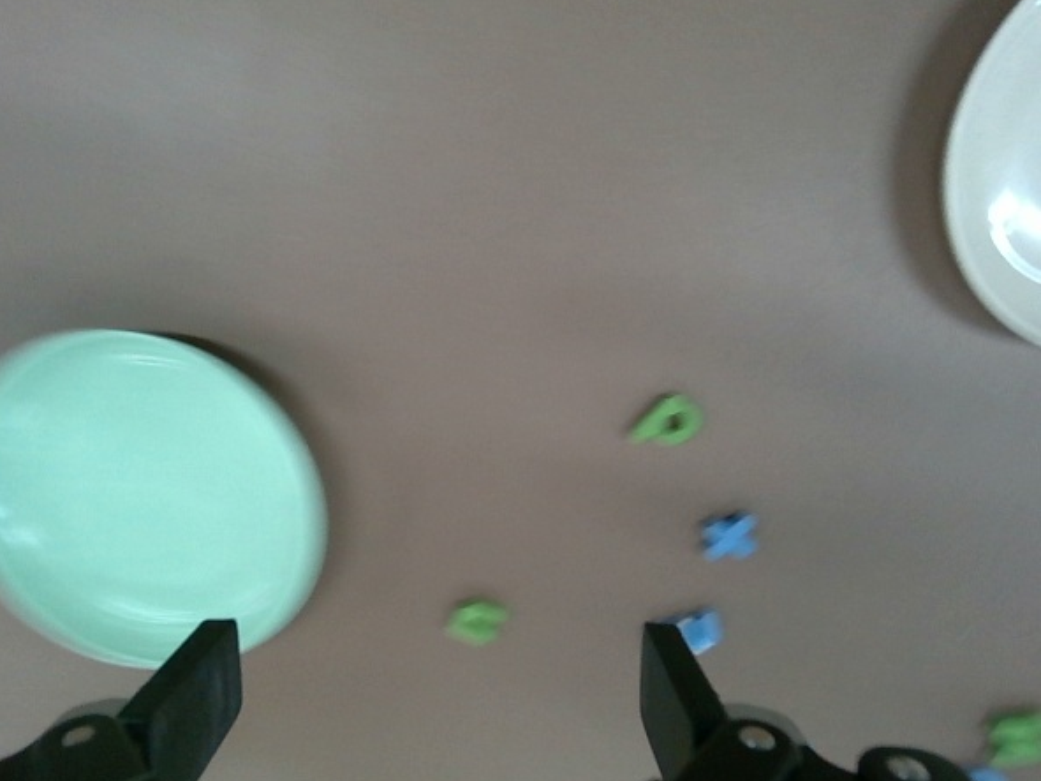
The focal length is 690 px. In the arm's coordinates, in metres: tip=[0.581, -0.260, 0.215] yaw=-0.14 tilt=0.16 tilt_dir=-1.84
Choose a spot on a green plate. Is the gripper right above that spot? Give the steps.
Green plate: at (132, 492)
Spot straight below the gripper: (471, 418)
Error right in the image ≈ -0.195 m
Error up in the image ≈ -0.041 m
Image right, in the arm's axes = (cos(yaw), sin(yaw)) = (cos(-0.14), sin(-0.14)) = (0.990, -0.140)
Image up, in the arm's axes = (-sin(yaw), cos(yaw)) = (0.140, 0.990)
Move = error right × image right + error up × image up = -0.195 × (0.990, -0.140) + (-0.041) × (0.140, 0.990) = (-0.199, -0.013) m
Target = tip + move = (0.581, -0.260) + (-0.199, -0.013) = (0.382, -0.273) m
Distance to move = √((-0.199)² + (-0.013)²) = 0.199 m
Lined up (within 0.02 m)? 0.199 ≥ 0.02, so no
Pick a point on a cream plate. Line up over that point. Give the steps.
Cream plate: at (1006, 166)
Spot straight below the gripper: (471, 418)
Error right in the image ≈ 0.253 m
Error up in the image ≈ 0.125 m
Image right, in the arm's axes = (cos(yaw), sin(yaw)) = (cos(-0.14), sin(-0.14)) = (0.990, -0.140)
Image up, in the arm's axes = (-sin(yaw), cos(yaw)) = (0.140, 0.990)
Move = error right × image right + error up × image up = 0.253 × (0.990, -0.140) + 0.125 × (0.140, 0.990) = (0.268, 0.088) m
Target = tip + move = (0.581, -0.260) + (0.268, 0.088) = (0.849, -0.172) m
Distance to move = √(0.268² + 0.088²) = 0.282 m
Lined up before the move (within 0.02 m)? 0.282 ≥ 0.02, so no
